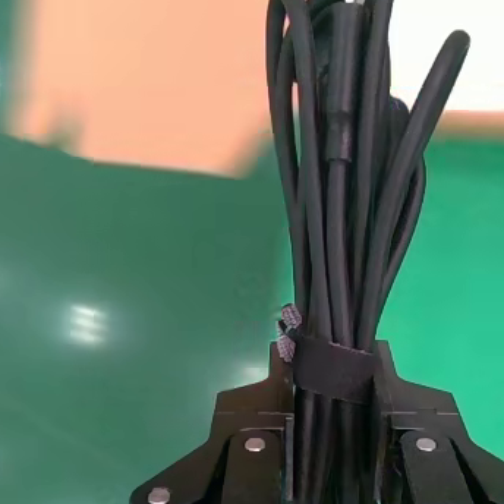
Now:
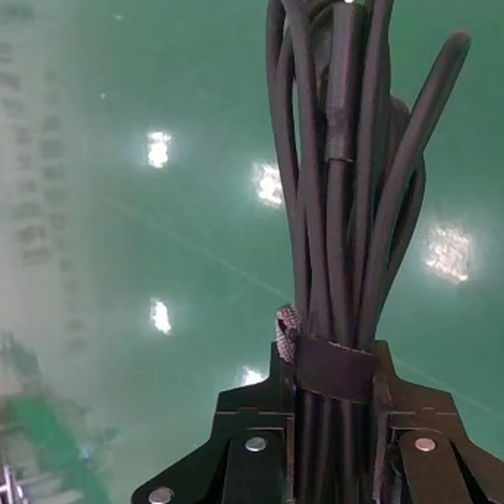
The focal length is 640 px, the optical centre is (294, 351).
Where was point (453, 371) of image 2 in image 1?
out of view
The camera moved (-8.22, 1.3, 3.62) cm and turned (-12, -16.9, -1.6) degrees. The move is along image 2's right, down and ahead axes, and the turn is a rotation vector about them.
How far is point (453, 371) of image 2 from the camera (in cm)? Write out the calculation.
Same point in image 1: out of view, so can't triangulate
Depth by eye: about 46.8 cm
